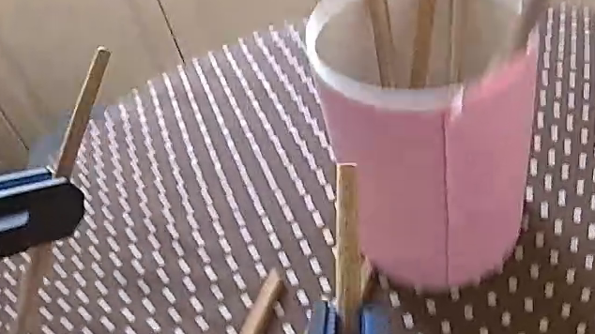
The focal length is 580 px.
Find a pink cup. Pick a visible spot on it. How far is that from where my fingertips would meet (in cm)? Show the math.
Where the fingertips would meet: at (353, 332), depth ≈ 12.9 cm
Pink cup: at (440, 156), depth ≈ 18.1 cm
Forward = object depth - fingertip depth = 18.1 - 12.9 = 5.2 cm
Right of the fingertips ≈ 2.8 cm
Down from the fingertips ≈ -4.2 cm
Distance = √(forward² + right² + down²) = √(5.2² + 2.8² + (-4.2)²) = 7.2 cm
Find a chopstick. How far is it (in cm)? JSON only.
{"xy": [524, 33], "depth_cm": 17.0}
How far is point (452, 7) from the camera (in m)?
0.212
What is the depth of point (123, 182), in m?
0.321
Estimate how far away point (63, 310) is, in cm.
26.7
